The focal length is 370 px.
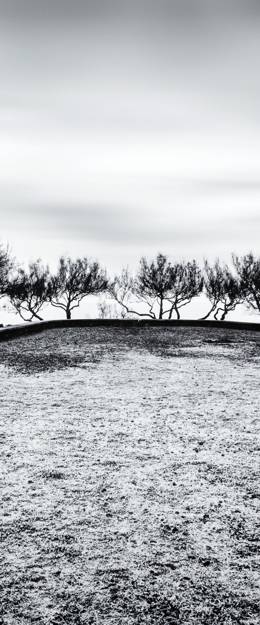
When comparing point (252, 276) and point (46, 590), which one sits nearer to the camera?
point (46, 590)

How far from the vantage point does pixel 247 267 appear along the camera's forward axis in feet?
115

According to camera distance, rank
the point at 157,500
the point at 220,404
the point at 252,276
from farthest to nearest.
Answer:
1. the point at 252,276
2. the point at 220,404
3. the point at 157,500

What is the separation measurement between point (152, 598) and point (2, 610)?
2.18ft

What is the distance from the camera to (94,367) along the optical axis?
6.98 metres

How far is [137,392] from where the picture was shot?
16.9 ft

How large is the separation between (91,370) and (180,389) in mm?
1993

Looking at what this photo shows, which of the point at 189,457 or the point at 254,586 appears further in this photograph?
the point at 189,457

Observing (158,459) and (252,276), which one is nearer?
(158,459)

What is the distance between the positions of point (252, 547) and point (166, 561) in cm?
49

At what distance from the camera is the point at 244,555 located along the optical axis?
76.1 inches

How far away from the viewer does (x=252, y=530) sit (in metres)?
2.13

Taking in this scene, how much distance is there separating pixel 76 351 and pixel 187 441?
6.15 metres

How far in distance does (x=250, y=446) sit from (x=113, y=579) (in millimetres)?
1922

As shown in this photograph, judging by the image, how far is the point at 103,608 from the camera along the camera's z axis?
1615mm

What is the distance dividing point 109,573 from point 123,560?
114 millimetres

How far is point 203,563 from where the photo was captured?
1.88m

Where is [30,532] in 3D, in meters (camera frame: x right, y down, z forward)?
(-0.57, 1.25, 2.09)

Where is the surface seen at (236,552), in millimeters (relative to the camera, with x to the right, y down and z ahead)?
(571, 1279, 1955)

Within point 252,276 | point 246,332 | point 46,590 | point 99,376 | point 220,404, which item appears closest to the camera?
point 46,590

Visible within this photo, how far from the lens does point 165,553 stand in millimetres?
1936

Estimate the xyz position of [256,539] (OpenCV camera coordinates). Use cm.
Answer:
(71, 127, 205)

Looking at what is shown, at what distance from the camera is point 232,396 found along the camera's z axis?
495 cm
